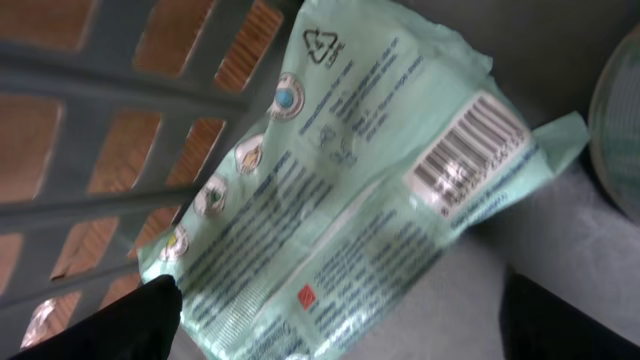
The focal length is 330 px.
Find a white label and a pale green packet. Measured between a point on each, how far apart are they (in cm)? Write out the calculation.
White label: pixel (485, 136), depth ≈ 7.6 cm
Pale green packet: pixel (374, 94), depth ≈ 8.5 cm
Difference in the image plane ≈ 2.7 cm
Depth difference = 8.5 − 7.6 = 0.9 cm
Distance = √(difference in the image plane² + depth difference²) = √(2.7² + 0.9²) = 2.8 cm
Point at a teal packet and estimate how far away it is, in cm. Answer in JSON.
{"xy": [390, 151], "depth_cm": 8.3}
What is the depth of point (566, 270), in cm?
9.0
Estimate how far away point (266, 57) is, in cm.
9.7
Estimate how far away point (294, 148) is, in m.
0.092
